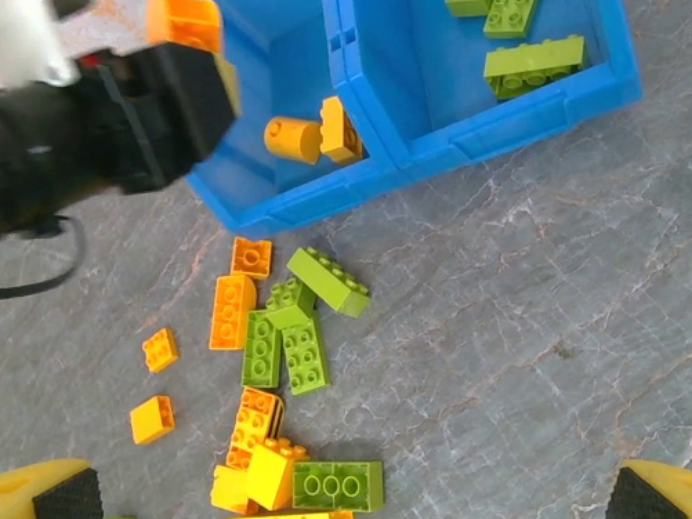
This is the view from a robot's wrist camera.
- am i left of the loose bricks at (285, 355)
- No.
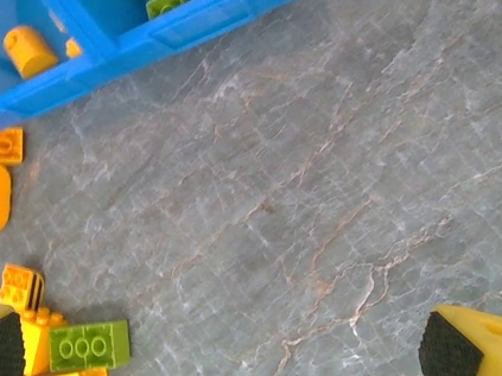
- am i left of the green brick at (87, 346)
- No.
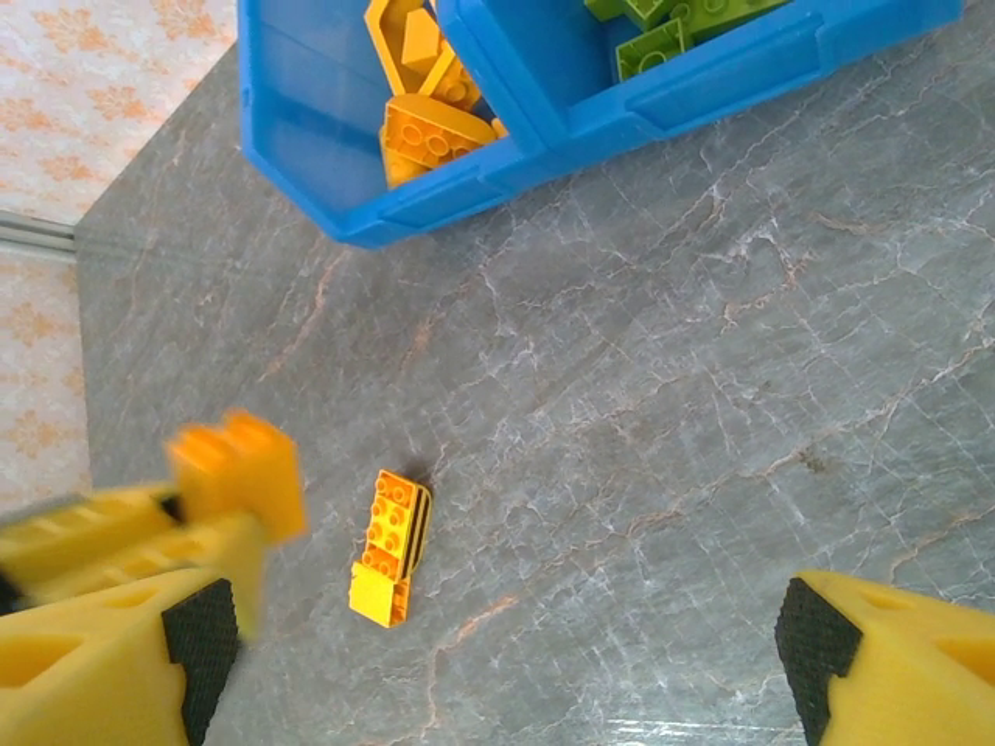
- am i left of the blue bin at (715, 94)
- Yes.
